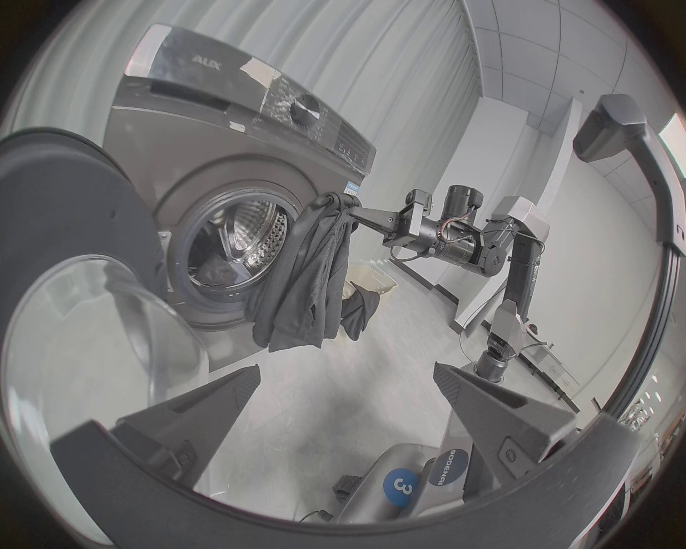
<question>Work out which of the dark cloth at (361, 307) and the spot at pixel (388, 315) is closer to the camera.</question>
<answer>the dark cloth at (361, 307)</answer>
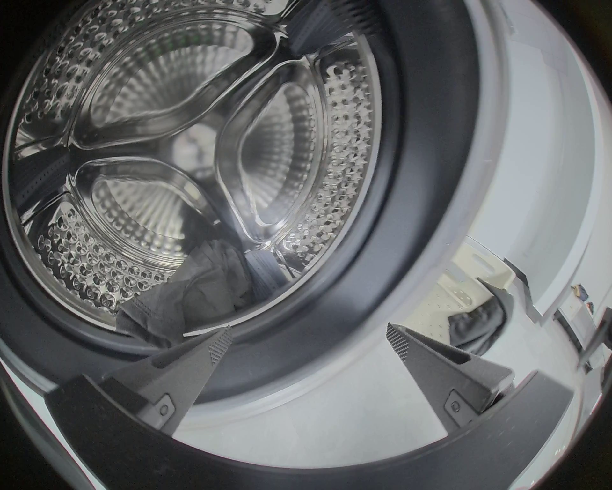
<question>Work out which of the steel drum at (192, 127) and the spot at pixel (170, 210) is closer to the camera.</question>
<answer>the steel drum at (192, 127)</answer>
